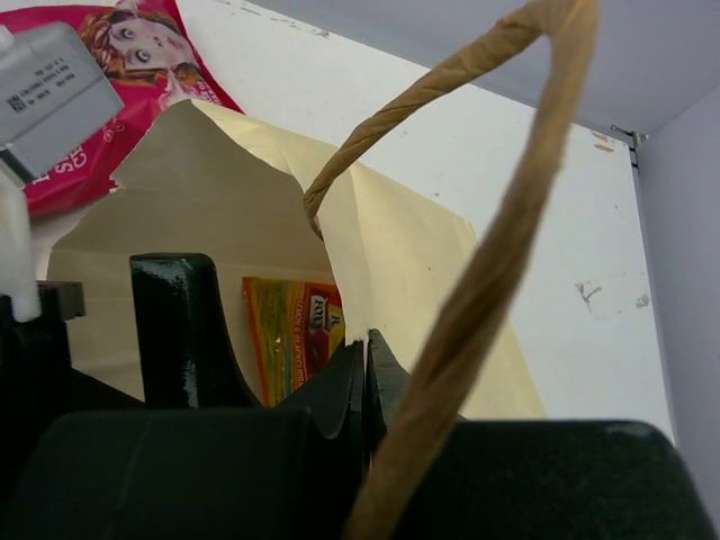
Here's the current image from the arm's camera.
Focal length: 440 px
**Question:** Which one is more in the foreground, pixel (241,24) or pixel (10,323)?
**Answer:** pixel (10,323)

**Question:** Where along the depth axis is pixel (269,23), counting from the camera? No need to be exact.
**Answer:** 504 millimetres

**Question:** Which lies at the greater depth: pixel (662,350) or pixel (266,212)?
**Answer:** pixel (662,350)

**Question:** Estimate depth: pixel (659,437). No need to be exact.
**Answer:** 33 millimetres

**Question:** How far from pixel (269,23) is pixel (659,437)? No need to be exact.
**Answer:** 577 millimetres

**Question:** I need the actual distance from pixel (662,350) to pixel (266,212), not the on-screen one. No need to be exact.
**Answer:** 495 millimetres

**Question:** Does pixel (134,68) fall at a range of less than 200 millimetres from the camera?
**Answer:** no

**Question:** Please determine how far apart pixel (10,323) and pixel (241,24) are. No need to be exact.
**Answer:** 491 millimetres

